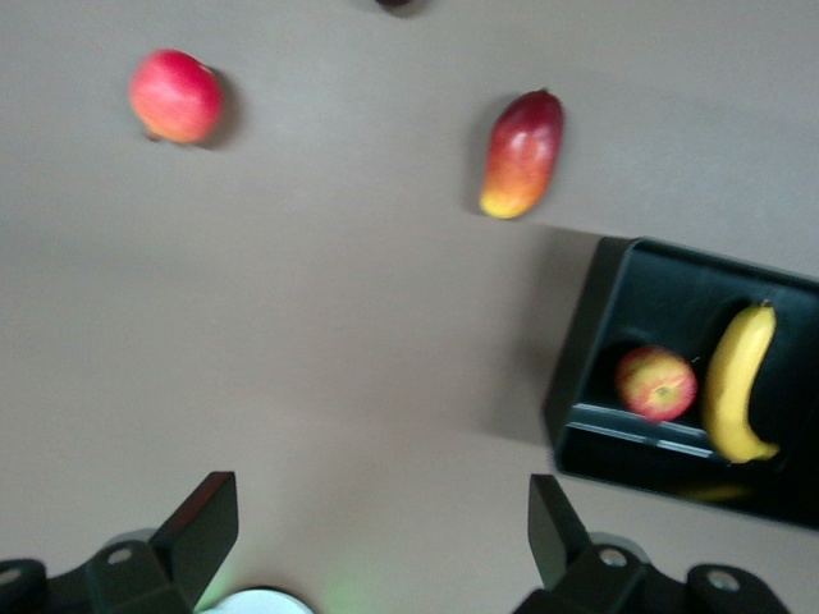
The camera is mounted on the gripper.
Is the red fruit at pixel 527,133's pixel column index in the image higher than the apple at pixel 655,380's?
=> No.
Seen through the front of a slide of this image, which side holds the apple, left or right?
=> Right.
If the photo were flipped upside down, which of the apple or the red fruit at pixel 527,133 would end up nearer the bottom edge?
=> The red fruit.
